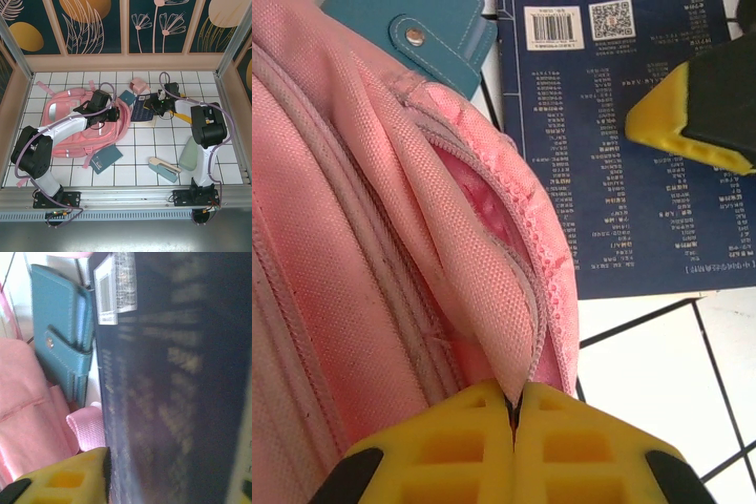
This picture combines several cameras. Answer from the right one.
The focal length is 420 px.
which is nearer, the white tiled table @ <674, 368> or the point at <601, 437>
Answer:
the point at <601, 437>
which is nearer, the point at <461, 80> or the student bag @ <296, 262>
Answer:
the student bag @ <296, 262>
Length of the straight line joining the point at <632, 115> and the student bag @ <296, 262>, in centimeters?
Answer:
17.9 cm
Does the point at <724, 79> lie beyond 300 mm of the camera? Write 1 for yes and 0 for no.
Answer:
0
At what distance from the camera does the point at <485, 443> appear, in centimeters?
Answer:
6.8 cm
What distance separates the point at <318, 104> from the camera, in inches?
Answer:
4.4 in
